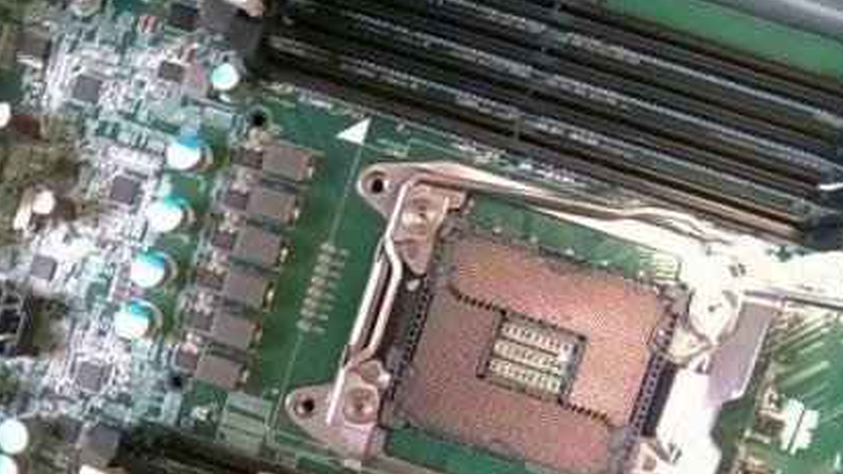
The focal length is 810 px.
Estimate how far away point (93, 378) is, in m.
0.20
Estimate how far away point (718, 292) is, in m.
0.18
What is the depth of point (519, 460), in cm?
19.0
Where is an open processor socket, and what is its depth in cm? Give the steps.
Position in the image: (526, 356)
Edges: (366, 294), (721, 405)
Apparent size = sqrt((721 - 366)**2 + (405 - 294)**2) = 372 px
Actual size ~ 8.4 cm
Distance from the camera = focal length * actual size / apparent size = 810 * 8.4 / 372 = 18.3 cm
